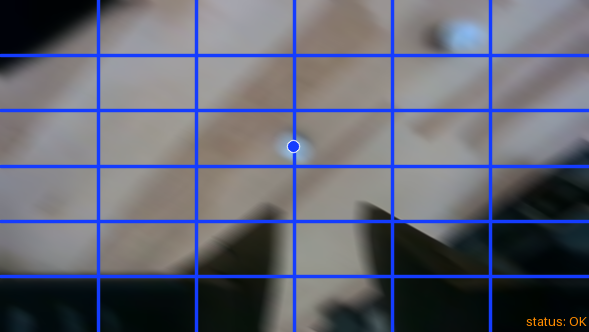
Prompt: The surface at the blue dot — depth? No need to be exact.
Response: 238 mm

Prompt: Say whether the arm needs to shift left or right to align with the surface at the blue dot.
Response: Left

